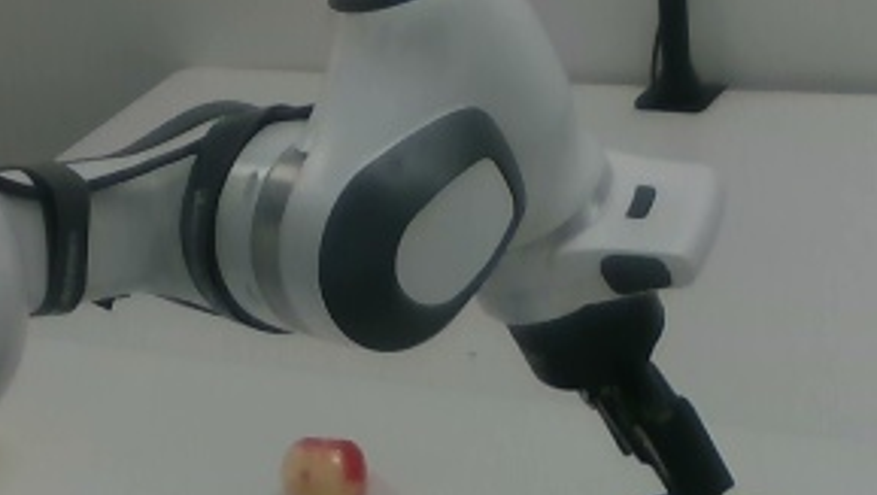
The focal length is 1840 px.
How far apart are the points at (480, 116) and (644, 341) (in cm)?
16.8
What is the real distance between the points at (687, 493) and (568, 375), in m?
0.08
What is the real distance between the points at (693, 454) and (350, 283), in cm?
22.7
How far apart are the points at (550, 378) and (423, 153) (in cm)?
18.5
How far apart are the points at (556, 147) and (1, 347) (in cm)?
29.5
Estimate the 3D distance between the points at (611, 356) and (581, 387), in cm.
2.4
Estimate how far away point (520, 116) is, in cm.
80.7
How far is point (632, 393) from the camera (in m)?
0.92
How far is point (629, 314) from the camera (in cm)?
89.5
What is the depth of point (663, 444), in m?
0.90
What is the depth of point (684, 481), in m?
0.91
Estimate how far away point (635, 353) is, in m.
0.91
